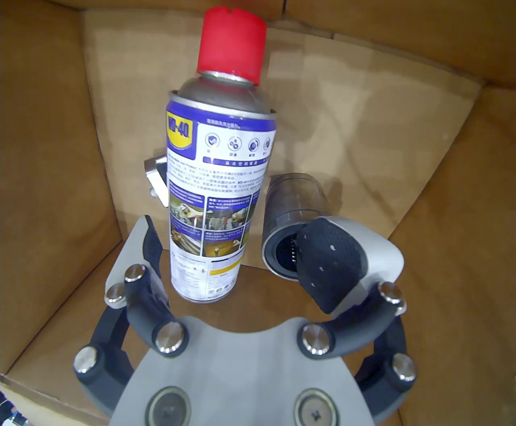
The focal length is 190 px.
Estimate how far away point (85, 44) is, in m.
0.12
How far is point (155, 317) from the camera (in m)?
0.06
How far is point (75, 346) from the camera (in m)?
0.14
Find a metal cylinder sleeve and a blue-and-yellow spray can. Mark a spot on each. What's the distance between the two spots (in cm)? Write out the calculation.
Metal cylinder sleeve: at (288, 214), depth ≈ 11.7 cm
Blue-and-yellow spray can: at (217, 194), depth ≈ 10.7 cm
Difference in the image plane ≈ 4.3 cm
Depth difference = 11.7 − 10.7 = 1.0 cm
Distance = √(difference in the image plane² + depth difference²) = √(4.3² + 1.0²) = 4.4 cm
